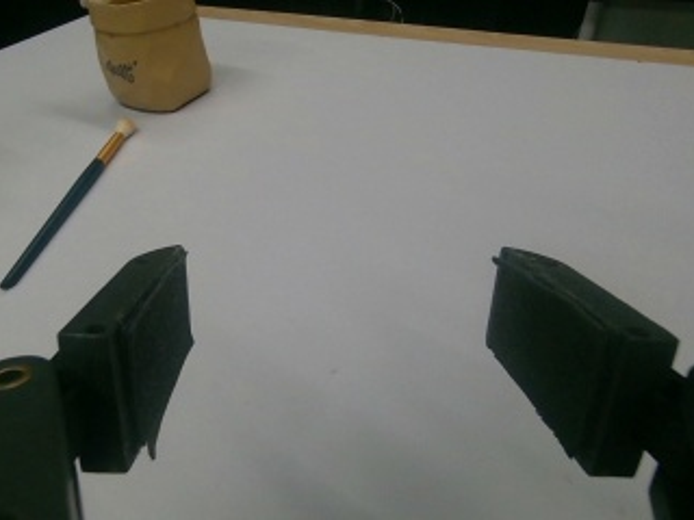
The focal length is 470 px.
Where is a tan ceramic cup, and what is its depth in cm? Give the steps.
Pixel: (155, 59)
Endpoints: (99, 62), (203, 39)
Size in pixels = sqrt((203 - 99)^2 + (62 - 39)^2) = 107 px
Actual size: about 7.9 cm
Depth = focal length * actual size / size in pixels = 470 * 7.9 / 107 = 34.7 cm
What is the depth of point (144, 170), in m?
0.29
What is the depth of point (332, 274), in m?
0.21
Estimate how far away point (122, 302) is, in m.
0.08
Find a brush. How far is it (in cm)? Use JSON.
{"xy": [124, 128], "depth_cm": 32.7}
